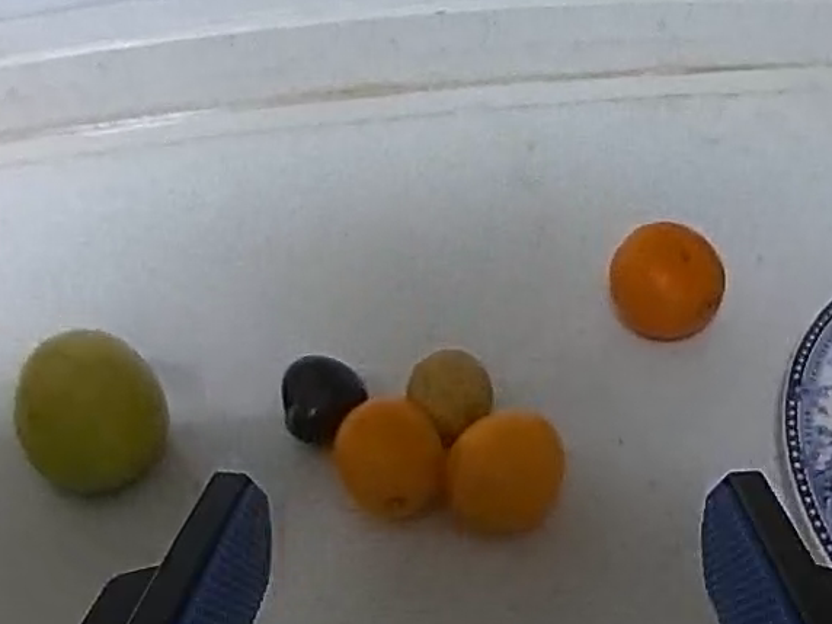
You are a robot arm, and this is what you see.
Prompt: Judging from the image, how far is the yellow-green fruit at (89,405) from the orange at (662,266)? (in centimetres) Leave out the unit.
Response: 18.4

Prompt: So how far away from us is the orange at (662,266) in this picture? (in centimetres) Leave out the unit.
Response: 29.3

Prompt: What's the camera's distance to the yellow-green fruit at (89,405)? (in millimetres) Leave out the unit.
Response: 230

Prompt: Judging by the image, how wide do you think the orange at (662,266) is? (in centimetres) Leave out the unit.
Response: 4.0

